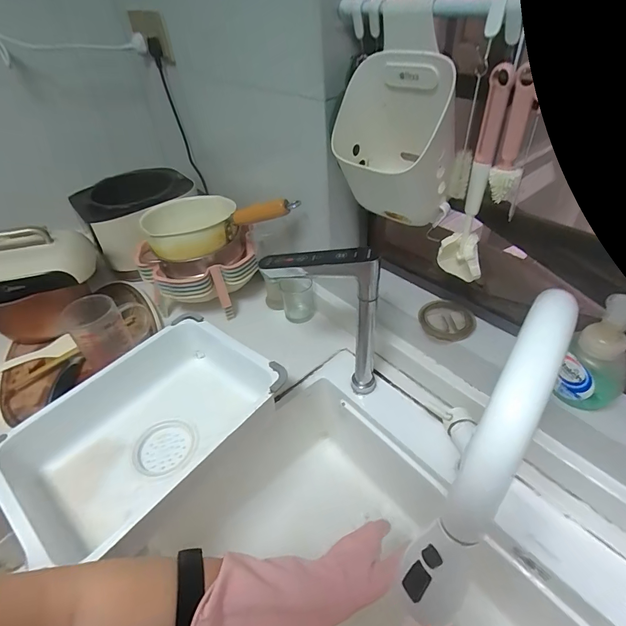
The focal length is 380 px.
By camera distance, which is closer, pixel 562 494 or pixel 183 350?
pixel 562 494

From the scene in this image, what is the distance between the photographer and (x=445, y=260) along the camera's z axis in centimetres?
54.9

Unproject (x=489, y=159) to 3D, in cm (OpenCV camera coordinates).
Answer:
(20.2, -17.6, 43.3)

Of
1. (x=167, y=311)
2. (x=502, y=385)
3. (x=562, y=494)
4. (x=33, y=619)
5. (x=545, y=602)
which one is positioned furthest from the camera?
(x=167, y=311)

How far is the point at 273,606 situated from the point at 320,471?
1.478 feet

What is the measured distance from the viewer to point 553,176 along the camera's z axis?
1.253 metres

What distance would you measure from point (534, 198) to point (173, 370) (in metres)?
1.288

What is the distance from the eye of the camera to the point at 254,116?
834mm

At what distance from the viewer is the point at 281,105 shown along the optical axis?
0.816 metres

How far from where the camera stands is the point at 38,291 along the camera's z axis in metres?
0.665

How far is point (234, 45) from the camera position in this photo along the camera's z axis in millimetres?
548

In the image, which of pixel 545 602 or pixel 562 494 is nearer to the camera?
pixel 562 494

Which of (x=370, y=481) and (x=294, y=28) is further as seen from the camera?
(x=370, y=481)

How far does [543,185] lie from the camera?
127.9 cm

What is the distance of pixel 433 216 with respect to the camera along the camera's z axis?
1.712 feet

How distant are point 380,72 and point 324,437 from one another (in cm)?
65.0

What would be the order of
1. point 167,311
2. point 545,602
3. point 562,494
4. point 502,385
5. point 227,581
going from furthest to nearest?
point 167,311
point 545,602
point 562,494
point 227,581
point 502,385

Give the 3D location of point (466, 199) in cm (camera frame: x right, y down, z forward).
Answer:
(19.0, -14.0, 46.9)

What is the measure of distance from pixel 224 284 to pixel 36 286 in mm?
326

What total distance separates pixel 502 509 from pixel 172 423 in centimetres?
50.7

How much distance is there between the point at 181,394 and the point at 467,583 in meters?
0.586

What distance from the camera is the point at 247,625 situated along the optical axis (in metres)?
0.311

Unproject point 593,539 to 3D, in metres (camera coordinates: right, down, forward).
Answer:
(0.345, 0.279, 0.467)
